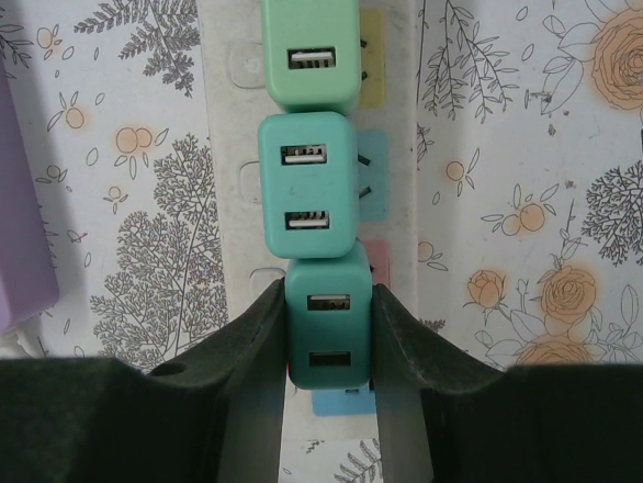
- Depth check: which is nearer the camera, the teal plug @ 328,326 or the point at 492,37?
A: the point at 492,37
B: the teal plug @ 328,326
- B
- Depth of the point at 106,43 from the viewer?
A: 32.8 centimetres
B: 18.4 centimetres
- B
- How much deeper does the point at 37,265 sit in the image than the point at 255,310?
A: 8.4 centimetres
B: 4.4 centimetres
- A
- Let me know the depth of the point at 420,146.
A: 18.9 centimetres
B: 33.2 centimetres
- A
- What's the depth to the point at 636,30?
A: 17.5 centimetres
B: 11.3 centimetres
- A
